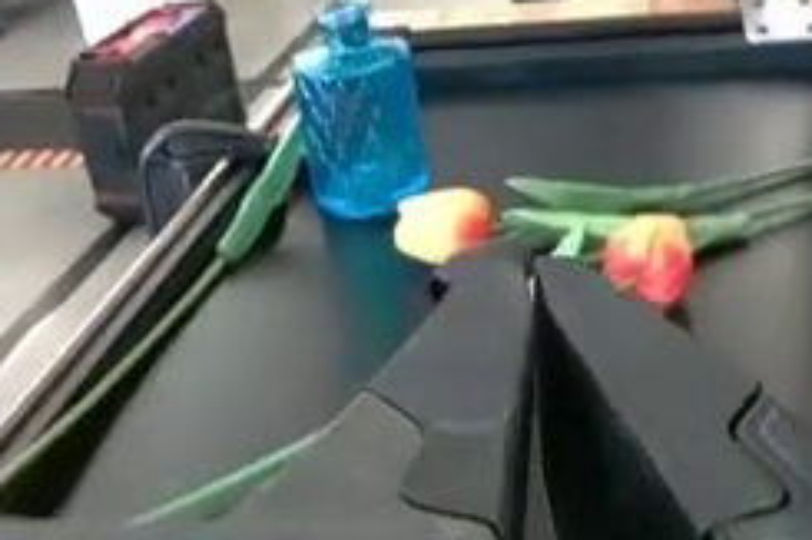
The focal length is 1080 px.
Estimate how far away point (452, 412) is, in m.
0.071
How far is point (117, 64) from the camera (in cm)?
226.5
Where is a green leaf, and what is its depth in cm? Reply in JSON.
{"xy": [750, 183], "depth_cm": 53.6}
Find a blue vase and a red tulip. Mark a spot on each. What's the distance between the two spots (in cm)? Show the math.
Blue vase: pixel (352, 74), depth: about 53.8 cm
Red tulip: pixel (647, 253), depth: about 44.0 cm
Offset across the image: about 14.9 cm
Depth offset = 53.8 - 44.0 = 9.8 cm
Total distance = sqrt(offset across the image^2 + depth offset^2) = sqrt(14.9^2 + 9.8^2) = 17.8 cm
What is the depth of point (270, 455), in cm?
39.3
